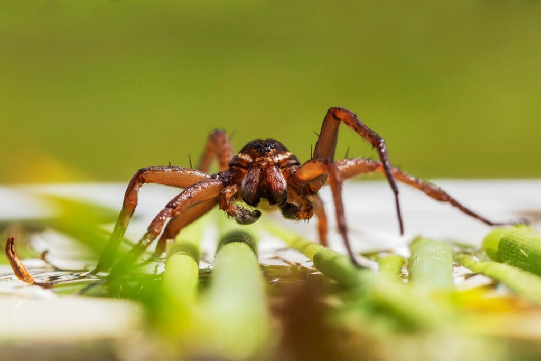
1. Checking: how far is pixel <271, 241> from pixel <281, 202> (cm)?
About 1.4 centimetres apart.
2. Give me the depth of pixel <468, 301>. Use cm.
The depth is 7.3 centimetres.
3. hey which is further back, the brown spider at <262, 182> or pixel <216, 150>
The more distant is pixel <216, 150>.
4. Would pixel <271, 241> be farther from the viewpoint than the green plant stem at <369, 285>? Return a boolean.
true
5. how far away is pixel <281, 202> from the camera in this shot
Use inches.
It's roughly 3.7 inches from the lens.
